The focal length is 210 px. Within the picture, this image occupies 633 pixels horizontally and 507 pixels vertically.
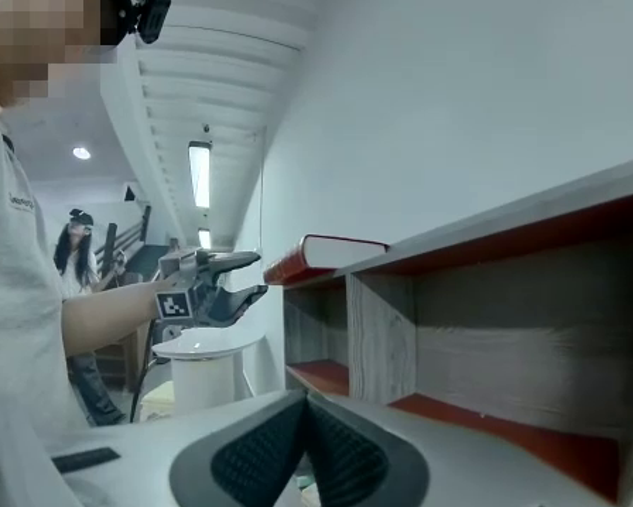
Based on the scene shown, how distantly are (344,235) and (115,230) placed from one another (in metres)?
4.70

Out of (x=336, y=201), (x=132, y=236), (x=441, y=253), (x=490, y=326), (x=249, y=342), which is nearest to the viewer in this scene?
(x=441, y=253)

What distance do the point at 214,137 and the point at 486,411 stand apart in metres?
2.49

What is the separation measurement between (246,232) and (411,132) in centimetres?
217.8

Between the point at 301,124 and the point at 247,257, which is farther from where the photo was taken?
the point at 301,124

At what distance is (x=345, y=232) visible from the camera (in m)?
0.56

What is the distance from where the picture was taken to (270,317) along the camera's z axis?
1154mm

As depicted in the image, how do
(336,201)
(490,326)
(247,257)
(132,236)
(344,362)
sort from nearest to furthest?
(490,326) < (247,257) < (344,362) < (336,201) < (132,236)

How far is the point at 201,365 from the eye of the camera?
697 mm

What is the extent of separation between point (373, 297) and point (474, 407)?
8.15 inches

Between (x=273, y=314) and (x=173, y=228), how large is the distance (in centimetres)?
320.9

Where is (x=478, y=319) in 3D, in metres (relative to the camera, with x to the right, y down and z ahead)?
(0.208, 0.079, 0.227)

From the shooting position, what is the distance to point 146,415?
76.0cm

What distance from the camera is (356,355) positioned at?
0.843 ft

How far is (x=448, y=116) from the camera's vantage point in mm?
297

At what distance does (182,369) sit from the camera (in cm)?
68.3

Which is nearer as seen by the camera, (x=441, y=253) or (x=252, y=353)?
(x=441, y=253)

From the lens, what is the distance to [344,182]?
1.915ft

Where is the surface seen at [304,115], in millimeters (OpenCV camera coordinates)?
(-53, -654, 932)

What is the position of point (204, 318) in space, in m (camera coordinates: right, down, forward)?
(-0.182, 0.102, 0.308)

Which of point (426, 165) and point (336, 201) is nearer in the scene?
point (426, 165)

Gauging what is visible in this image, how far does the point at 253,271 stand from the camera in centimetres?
174.8

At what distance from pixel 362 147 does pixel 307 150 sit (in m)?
0.41
